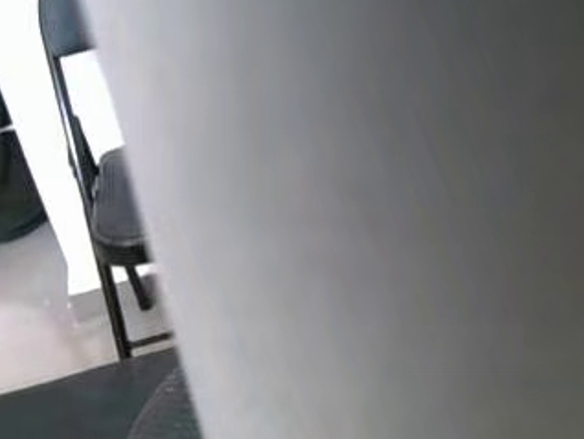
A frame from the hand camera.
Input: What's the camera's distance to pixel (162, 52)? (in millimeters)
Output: 54
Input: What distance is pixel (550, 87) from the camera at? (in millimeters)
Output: 43
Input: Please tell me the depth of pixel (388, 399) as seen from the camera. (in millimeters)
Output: 57
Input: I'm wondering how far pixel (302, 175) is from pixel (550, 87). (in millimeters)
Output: 18
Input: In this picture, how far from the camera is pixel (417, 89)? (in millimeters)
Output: 45
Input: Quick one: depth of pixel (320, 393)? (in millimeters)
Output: 59
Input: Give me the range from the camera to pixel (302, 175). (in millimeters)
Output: 51
